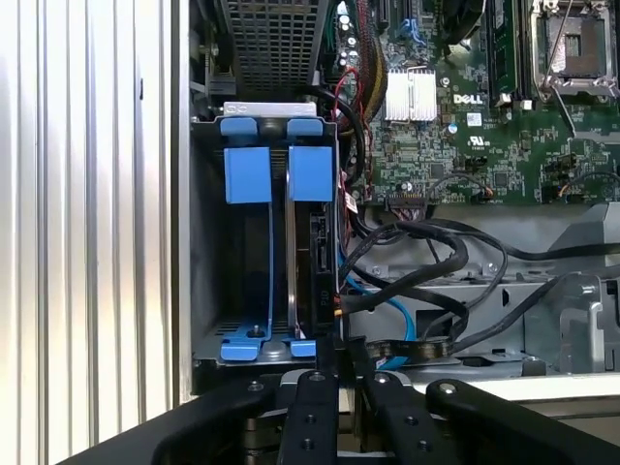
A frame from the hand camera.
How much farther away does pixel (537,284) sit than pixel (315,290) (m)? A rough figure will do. 0.07 metres
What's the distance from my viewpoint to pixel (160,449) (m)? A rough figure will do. 0.08 metres
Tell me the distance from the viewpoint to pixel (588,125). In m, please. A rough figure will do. 0.34 metres
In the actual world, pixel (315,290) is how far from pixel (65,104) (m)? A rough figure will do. 0.29 metres
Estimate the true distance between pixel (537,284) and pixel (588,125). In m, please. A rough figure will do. 0.19 metres
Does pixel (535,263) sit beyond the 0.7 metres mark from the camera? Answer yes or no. No
